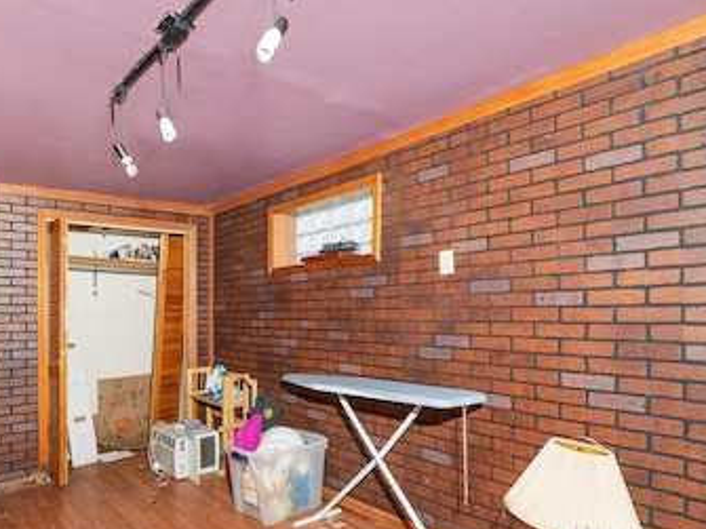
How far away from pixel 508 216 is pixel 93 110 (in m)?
2.17

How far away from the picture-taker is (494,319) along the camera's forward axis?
8.23 feet

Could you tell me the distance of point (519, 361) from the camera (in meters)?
2.39

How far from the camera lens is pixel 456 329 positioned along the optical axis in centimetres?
264

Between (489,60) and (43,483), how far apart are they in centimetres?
405

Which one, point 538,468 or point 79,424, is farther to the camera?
point 79,424

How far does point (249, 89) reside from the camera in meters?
2.26

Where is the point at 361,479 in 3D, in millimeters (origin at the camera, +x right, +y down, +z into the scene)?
(30, 1416, 2848)

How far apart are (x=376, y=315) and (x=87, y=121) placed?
6.67 ft

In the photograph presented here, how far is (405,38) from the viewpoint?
6.51 feet

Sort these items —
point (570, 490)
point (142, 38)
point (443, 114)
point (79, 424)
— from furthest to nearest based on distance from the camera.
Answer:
point (79, 424) > point (443, 114) > point (142, 38) > point (570, 490)

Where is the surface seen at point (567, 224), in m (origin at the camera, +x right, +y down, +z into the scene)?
(0.93, -0.14, 2.34)

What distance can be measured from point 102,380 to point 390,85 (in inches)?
148

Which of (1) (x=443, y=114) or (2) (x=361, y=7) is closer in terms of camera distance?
(2) (x=361, y=7)

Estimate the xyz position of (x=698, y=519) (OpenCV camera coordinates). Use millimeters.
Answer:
(1287, 1002, 1887)

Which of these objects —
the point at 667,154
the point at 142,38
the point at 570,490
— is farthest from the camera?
the point at 667,154

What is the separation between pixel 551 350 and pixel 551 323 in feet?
0.42

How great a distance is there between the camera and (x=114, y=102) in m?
2.17

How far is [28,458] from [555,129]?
13.9 ft

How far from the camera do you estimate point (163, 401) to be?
404 cm

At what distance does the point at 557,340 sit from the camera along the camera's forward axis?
229 cm

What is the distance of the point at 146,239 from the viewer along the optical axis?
4527mm

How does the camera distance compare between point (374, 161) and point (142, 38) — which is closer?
point (142, 38)
